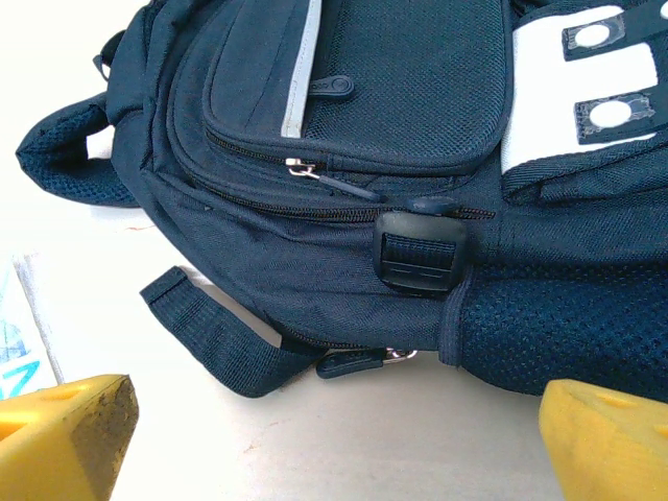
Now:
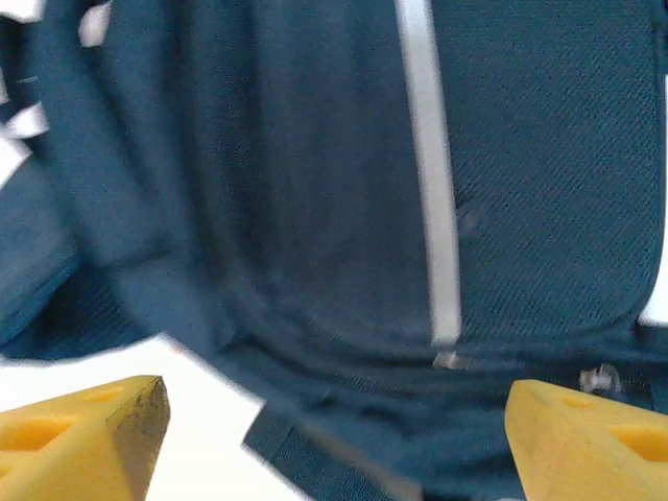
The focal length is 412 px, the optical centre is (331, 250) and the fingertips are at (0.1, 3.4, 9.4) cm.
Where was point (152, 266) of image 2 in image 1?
[133, 114]
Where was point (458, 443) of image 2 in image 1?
[301, 260]
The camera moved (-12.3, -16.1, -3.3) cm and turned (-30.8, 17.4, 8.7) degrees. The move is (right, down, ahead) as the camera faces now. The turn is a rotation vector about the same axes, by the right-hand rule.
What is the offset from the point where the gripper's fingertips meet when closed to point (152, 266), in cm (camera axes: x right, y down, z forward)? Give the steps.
Same point in image 1: (133, 114)
Lens distortion: small
Corrected for the turn = (133, 114) rotated by (30.8, -17.4, -8.7) degrees = (-295, -263)
Disparity in y = -263 - 266 = -529 px
Pixels from centre = -263 - 250 = -513 px
Depth = (focal length * move down - pixels from centre * move ahead) / disparity = (412 * (-16.1) - (-513) * (-3.3)) / (-529) = (-6633.2 - 1692.9) / (-529) = -8326.1 / (-529) = 15.7 cm
Right of the camera = (x - centre x) * depth / focal length = (152 - 331) * 15.7 / 412 = -6.8 cm
Down from the camera = (y - centre y) * depth / focal length = (266 - 250) * 15.7 / 412 = 0.6 cm
Offset = (right, down, depth) - fingertips = (-6.8, 0.6, 15.7) - (0.1, 3.4, 9.4) = (-6.9, -2.8, 6.3) cm
Between the fingers? no
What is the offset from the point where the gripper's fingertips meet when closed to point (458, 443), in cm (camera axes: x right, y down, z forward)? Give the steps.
Same point in image 1: (301, 260)
Lens distortion: small
Corrected for the turn = (301, 260) rotated by (30.8, -17.4, -8.7) degrees = (133, 25)
Disparity in y = 25 - 443 = -418 px
Pixels from centre = 25 - 250 = -225 px
Depth = (focal length * move down - pixels from centre * move ahead) / disparity = (412 * (-16.1) - (-225) * (-3.3)) / (-418) = (-6633.2 - 742.5) / (-418) = -7375.7 / (-418) = 17.6 cm
Right of the camera = (x - centre x) * depth / focal length = (458 - 331) * 17.6 / 412 = 5.4 cm
Down from the camera = (y - centre y) * depth / focal length = (443 - 250) * 17.6 / 412 = 8.2 cm
Offset = (right, down, depth) - fingertips = (5.4, 8.2, 17.6) - (0.1, 3.4, 9.4) = (5.3, 4.8, 8.2) cm
Between the fingers? no
